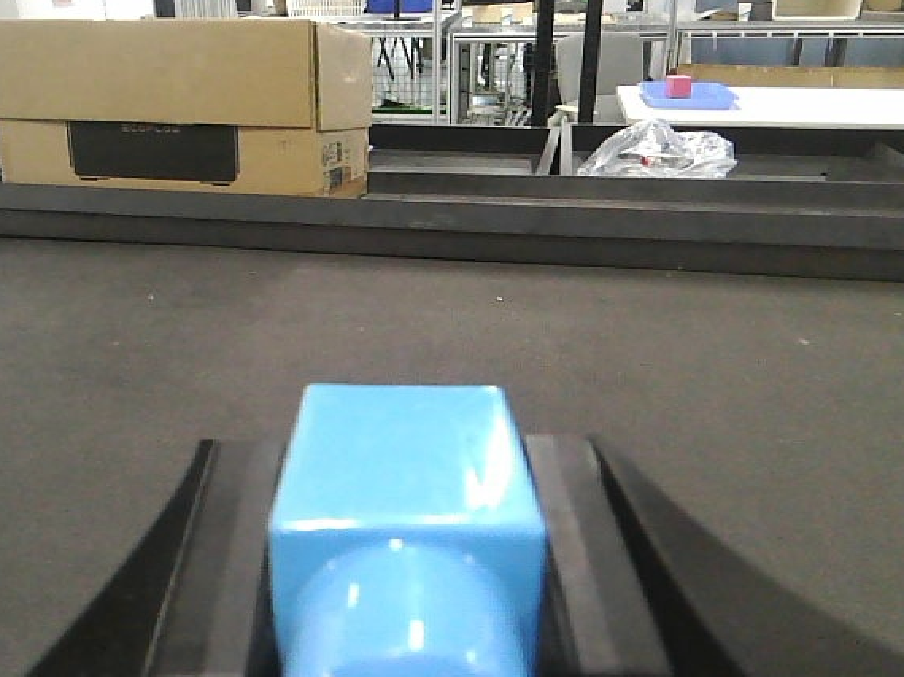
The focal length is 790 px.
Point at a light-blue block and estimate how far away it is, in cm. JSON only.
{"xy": [407, 537], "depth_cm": 8.6}
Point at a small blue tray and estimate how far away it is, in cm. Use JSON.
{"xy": [710, 94], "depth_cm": 202.1}
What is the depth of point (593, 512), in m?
0.097
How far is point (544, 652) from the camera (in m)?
0.083
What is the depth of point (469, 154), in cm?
175.5
